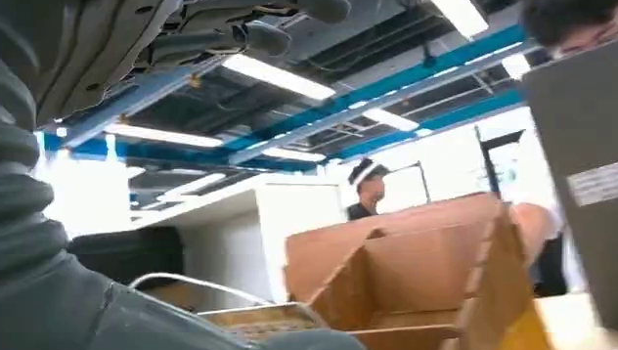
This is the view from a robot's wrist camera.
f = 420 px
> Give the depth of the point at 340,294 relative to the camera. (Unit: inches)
Estimated at 10.6 in.
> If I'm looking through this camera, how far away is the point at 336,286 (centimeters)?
27.0 cm.
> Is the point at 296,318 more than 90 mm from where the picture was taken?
Yes
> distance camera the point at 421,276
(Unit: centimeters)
I'd say 27.7 cm.
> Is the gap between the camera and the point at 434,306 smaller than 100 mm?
No
